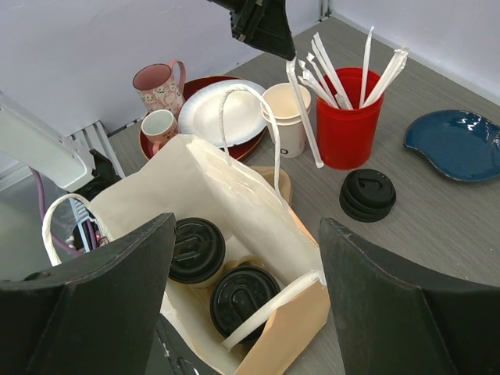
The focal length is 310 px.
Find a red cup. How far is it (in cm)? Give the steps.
Pixel: (346, 132)
Edge pixels: (333, 168), (357, 67)
Size in the image = √((357 − 333)² + (168 − 67)²) = 104 px
True size ≈ 18.1 cm
Depth = focal length × true size / size in the image = 310 × 18.1 / 104 = 54.0 cm
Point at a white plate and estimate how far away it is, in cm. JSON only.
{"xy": [198, 117], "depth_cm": 68.6}
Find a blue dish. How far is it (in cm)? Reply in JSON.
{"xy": [458, 141], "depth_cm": 55.9}
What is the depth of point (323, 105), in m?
0.486
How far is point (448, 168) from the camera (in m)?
0.532
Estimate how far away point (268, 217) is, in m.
0.323
